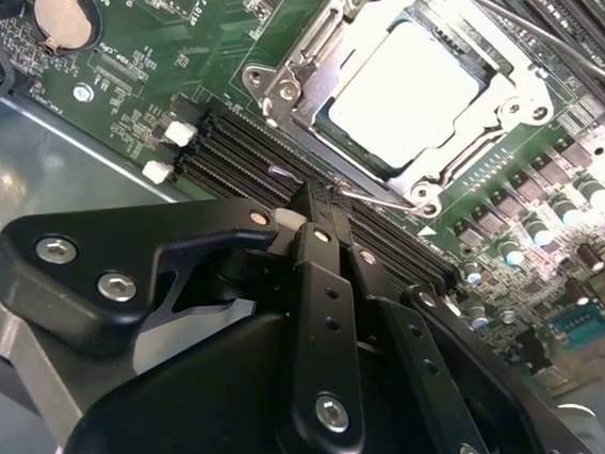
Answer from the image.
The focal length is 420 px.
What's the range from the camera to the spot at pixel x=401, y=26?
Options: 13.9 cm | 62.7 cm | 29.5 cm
13.9 cm
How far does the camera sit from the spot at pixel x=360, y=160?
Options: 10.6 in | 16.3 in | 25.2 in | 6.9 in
6.9 in
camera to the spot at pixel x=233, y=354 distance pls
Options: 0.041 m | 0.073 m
0.073 m
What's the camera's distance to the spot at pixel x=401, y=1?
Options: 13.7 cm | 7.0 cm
13.7 cm
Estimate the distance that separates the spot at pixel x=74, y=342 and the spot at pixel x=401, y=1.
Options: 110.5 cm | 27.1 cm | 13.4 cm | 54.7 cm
13.4 cm
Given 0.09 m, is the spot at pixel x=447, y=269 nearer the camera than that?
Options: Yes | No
No
